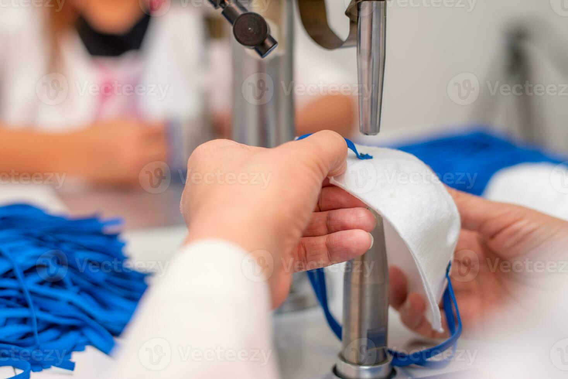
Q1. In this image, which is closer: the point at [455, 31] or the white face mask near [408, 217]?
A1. The white face mask near [408, 217] sits closer.

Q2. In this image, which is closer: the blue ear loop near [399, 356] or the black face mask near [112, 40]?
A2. The blue ear loop sits closer.

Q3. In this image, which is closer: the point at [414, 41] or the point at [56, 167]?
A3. The point at [56, 167] sits closer.

